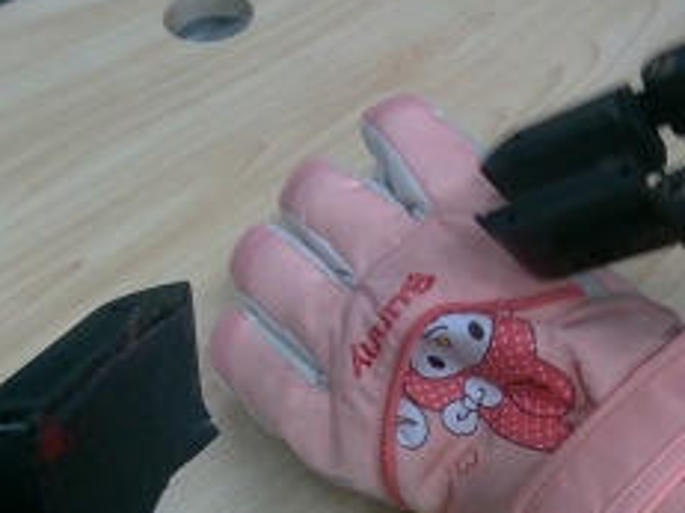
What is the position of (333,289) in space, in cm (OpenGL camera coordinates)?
(-0.2, -1.0, -18.6)

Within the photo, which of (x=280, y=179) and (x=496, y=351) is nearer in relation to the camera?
(x=496, y=351)

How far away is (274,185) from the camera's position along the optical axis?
303 mm

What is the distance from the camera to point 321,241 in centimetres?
19.9

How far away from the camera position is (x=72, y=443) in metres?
0.071

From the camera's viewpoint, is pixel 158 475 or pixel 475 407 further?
pixel 475 407

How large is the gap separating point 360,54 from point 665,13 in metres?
0.187

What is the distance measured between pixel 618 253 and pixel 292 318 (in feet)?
0.311

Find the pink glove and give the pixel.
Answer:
[496, 386]

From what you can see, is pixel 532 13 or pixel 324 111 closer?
pixel 324 111

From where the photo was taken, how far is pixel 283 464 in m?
0.225

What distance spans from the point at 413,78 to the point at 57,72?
0.185 meters

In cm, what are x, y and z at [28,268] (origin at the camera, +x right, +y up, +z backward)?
(-12.9, -0.6, -28.2)

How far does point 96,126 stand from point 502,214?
24.8 cm

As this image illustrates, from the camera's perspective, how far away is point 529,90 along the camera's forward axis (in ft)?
1.103

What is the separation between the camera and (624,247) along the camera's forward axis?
0.446 feet

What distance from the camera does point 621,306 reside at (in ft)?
0.507

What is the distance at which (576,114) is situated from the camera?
0.144 metres
